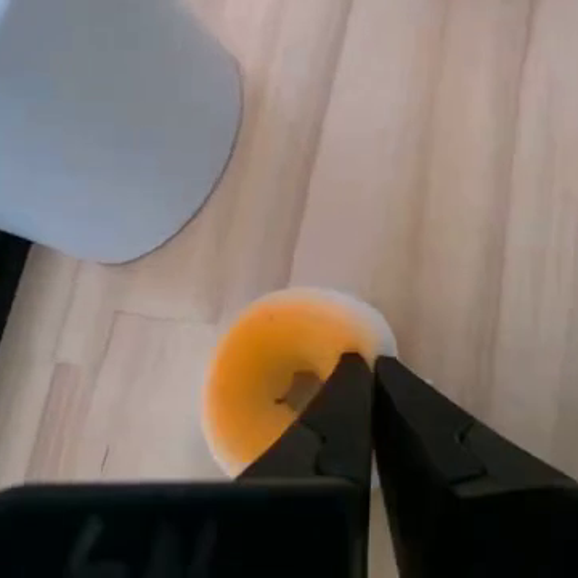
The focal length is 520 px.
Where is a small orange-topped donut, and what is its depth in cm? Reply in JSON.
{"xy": [264, 378], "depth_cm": 12.1}
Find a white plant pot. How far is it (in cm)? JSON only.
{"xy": [47, 130], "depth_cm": 12.6}
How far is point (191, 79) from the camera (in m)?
0.147
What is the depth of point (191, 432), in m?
0.139
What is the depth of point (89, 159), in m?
0.137
